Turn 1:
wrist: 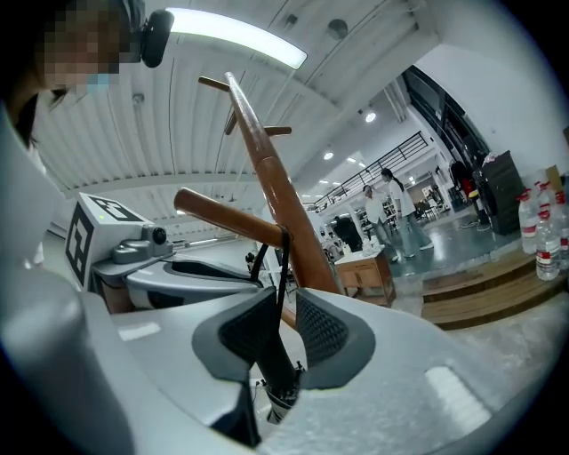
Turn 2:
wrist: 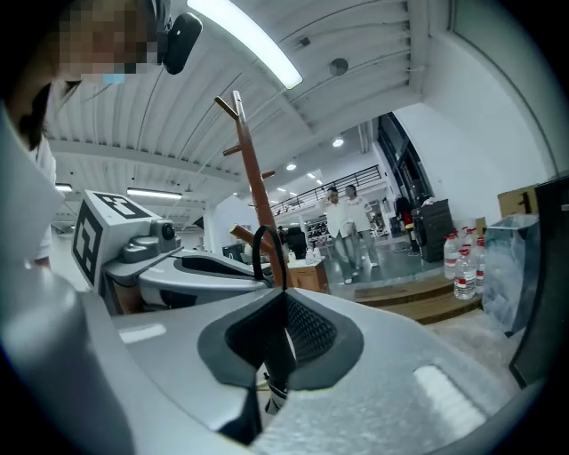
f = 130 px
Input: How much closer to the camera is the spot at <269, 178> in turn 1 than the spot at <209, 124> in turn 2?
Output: 128.9 cm
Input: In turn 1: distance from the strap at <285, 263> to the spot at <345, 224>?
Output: 288.5 cm
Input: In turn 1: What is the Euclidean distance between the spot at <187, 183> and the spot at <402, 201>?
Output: 355.1 cm
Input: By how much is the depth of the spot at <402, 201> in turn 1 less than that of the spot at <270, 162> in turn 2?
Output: 71.8 cm
